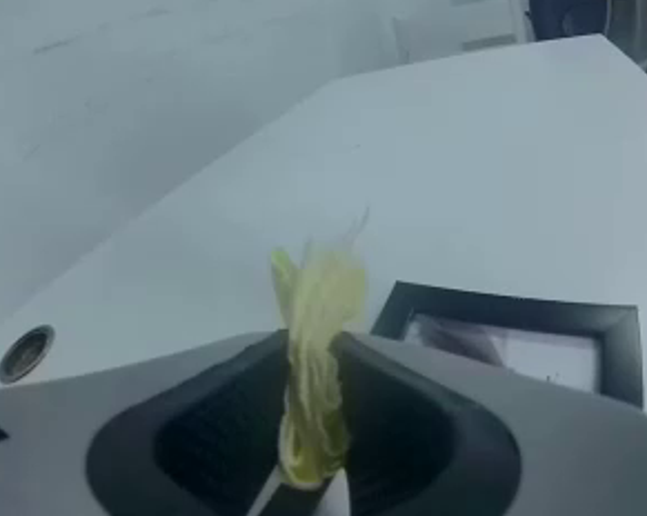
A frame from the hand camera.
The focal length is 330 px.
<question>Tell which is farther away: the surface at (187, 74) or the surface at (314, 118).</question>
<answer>surface at (187, 74)</answer>
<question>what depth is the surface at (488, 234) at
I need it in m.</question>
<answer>0.200</answer>
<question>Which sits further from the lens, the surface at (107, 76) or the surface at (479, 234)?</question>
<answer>surface at (107, 76)</answer>
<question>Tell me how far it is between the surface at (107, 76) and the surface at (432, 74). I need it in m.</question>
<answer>0.640</answer>
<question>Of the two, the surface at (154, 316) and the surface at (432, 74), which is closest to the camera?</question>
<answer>surface at (154, 316)</answer>
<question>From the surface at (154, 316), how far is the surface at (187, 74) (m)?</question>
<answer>0.669</answer>
